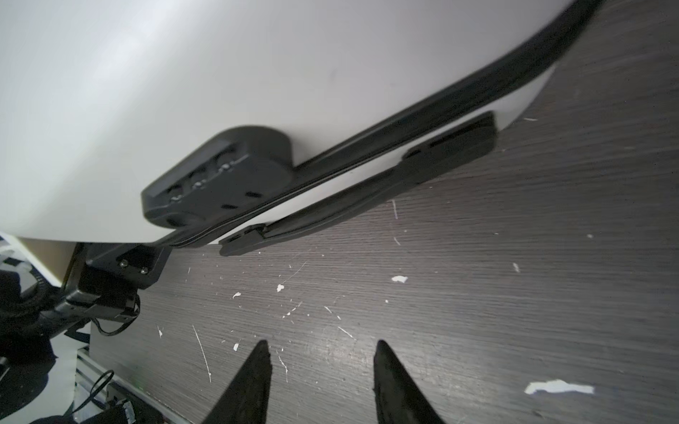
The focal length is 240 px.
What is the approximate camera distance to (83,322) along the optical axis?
25.2 centimetres

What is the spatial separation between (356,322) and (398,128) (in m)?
0.181

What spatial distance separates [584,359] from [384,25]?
8.27 inches

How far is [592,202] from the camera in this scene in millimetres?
161

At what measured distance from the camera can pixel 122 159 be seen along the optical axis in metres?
0.081

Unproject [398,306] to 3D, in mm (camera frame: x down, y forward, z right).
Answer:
(76, 209, 50)

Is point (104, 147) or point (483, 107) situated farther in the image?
point (483, 107)

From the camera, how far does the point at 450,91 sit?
9.0 centimetres

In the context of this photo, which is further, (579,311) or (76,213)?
(579,311)

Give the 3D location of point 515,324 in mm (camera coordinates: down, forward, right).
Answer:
(72, 173, 120)

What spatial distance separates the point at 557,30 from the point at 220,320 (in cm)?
38.0

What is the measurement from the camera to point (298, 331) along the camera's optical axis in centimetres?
25.4

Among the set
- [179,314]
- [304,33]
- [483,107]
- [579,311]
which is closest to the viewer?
[304,33]

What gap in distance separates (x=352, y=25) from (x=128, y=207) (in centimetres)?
12.1

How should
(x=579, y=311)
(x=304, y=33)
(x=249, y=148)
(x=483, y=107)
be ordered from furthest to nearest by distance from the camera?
(x=579, y=311), (x=483, y=107), (x=249, y=148), (x=304, y=33)

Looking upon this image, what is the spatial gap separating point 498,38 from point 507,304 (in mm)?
162

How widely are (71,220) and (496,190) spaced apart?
0.256m

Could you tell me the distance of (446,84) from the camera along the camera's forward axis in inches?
3.47

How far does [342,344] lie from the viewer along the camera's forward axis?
0.756 ft

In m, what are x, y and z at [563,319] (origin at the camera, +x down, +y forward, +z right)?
(0.064, 0.162, 0.141)

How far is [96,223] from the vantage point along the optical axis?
0.115 metres

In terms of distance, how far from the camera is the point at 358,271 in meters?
0.228
